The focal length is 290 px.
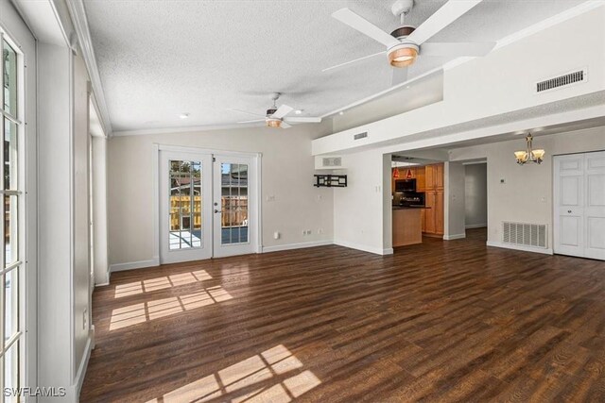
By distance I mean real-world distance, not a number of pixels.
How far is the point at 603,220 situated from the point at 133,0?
25.8 ft

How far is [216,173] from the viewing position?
591 centimetres

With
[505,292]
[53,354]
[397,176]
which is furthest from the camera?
[397,176]

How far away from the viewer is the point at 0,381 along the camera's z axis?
48.5 inches

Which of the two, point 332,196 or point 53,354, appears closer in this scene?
point 53,354

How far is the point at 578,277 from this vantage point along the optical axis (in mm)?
4391

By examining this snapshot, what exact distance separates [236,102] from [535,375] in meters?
4.42

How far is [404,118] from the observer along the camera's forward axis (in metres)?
4.68

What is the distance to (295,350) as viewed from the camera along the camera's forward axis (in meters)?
2.40

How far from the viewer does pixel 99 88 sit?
2967 millimetres

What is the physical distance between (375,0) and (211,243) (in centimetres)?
501

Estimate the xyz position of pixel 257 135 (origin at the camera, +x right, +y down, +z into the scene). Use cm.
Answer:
(-99, -146, 632)

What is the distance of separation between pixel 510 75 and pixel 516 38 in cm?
39

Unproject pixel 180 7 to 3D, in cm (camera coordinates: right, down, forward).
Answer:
(-88, -139, 205)

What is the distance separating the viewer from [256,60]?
9.89 feet

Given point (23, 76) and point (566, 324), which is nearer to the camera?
point (23, 76)

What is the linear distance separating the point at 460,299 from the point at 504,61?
112 inches

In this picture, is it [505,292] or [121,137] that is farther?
[121,137]

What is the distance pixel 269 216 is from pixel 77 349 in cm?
474

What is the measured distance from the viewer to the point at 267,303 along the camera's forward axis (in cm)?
345

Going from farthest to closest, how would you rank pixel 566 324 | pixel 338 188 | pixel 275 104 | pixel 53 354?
pixel 338 188
pixel 275 104
pixel 566 324
pixel 53 354

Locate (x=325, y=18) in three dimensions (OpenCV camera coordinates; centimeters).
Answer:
(20, -155, 242)

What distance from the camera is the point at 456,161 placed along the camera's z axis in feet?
27.2
